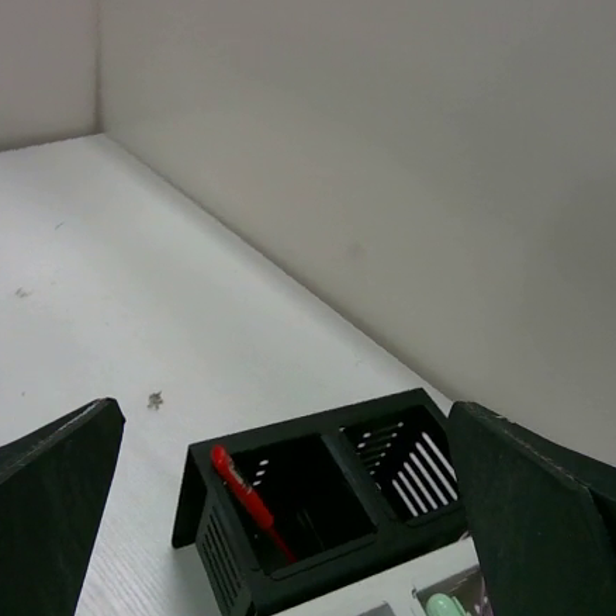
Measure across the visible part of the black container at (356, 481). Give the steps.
Physical size ≈ 10.9 cm
Edge pixels: (294, 419), (335, 588)
Apparent size = √((335 − 294)² + (588 − 419)²) = 174 px
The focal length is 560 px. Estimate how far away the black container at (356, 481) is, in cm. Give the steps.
Depth = focal length × physical size ÷ apparent size = 560 × 10.9 ÷ 174 = 35.1 cm
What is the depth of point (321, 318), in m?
0.660
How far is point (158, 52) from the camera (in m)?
0.714
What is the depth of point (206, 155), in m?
0.728
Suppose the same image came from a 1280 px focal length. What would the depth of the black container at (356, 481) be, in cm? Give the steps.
Depth = focal length × physical size ÷ apparent size = 1280 × 10.9 ÷ 174 = 80.2 cm
